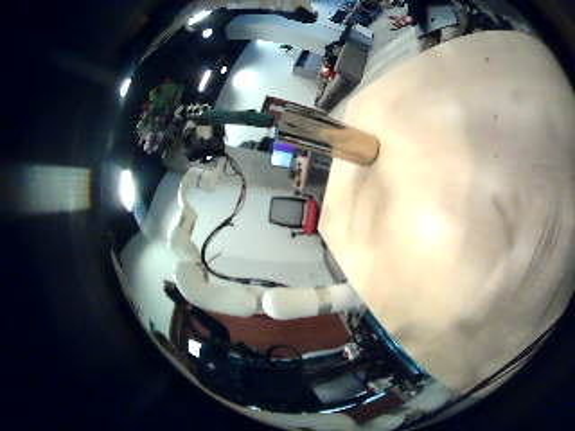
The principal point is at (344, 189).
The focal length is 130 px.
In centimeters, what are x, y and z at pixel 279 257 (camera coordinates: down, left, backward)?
(102.1, 99.0, -176.4)

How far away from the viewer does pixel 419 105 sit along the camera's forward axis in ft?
0.88

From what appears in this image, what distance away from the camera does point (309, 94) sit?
11.368ft

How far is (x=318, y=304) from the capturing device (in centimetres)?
31.1

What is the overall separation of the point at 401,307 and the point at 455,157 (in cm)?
31.9

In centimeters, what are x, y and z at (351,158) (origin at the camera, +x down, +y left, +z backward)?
(-8.8, -1.7, -37.8)

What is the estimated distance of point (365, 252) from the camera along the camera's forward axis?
0.36 metres

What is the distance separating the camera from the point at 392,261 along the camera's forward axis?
27.3cm

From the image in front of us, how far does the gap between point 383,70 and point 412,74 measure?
196.1 cm

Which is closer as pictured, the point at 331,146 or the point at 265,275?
the point at 331,146

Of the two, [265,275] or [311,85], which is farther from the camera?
[311,85]

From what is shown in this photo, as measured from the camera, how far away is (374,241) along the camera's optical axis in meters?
0.34

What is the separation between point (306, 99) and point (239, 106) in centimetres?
194.0

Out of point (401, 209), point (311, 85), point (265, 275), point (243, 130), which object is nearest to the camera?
point (401, 209)

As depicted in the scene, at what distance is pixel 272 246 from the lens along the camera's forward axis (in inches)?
71.75

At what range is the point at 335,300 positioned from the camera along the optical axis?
13.37 inches

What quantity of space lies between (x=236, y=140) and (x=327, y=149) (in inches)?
158.29

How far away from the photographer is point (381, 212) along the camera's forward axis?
336 mm

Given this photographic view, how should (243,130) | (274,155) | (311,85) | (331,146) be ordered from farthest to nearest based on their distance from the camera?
(311,85) → (243,130) → (274,155) → (331,146)

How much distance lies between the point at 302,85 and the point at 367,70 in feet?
7.58

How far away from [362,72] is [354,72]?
0.563 feet

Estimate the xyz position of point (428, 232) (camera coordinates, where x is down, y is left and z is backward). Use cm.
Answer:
(7.9, -15.3, -21.7)
